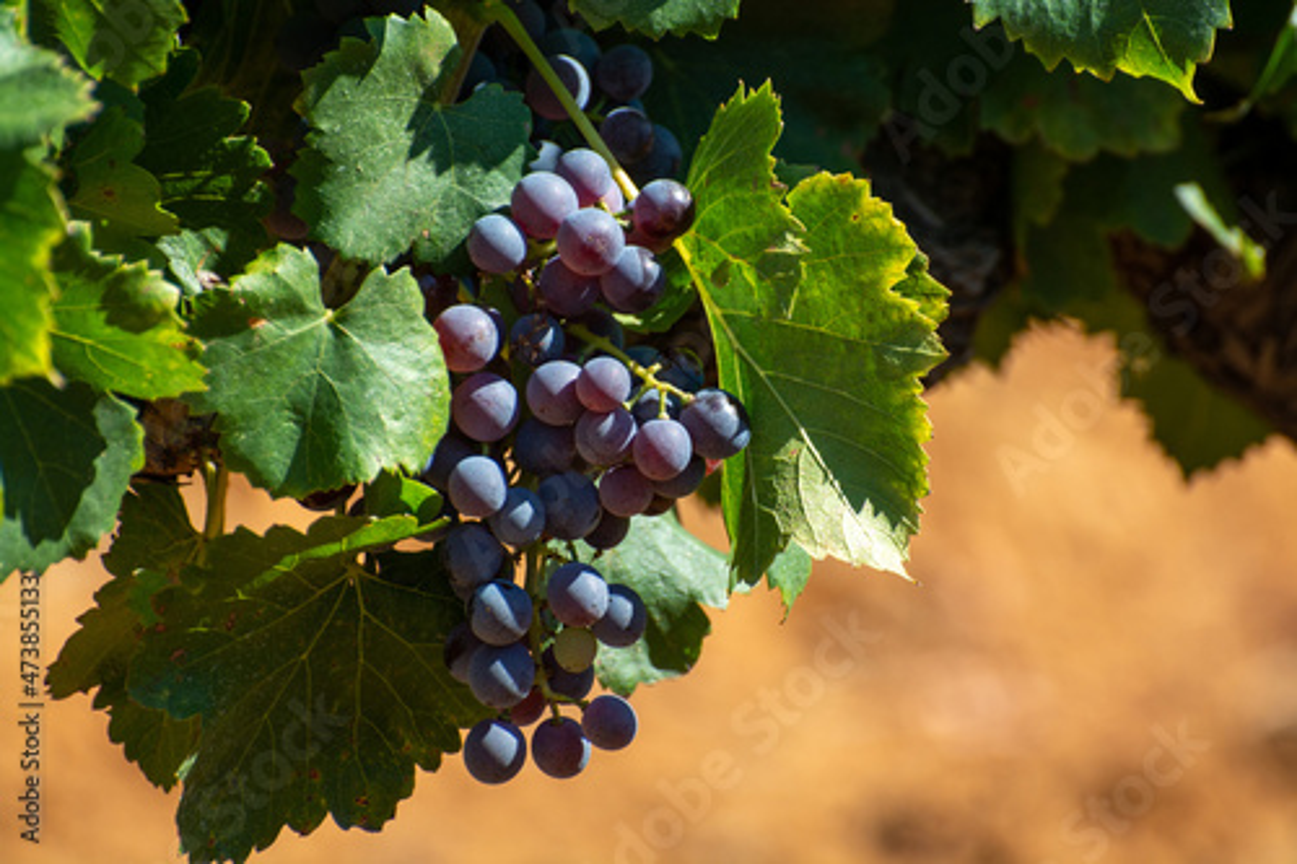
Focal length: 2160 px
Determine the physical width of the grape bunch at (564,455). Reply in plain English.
About 2.8 inches, judging by the image.
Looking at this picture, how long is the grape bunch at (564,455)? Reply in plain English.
Approximately 5.9 inches.
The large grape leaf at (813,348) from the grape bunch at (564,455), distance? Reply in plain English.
approx 2.6 inches
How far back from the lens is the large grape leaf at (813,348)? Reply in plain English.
Close to 20.4 inches.
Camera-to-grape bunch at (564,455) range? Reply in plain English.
Maybe 20.6 inches.
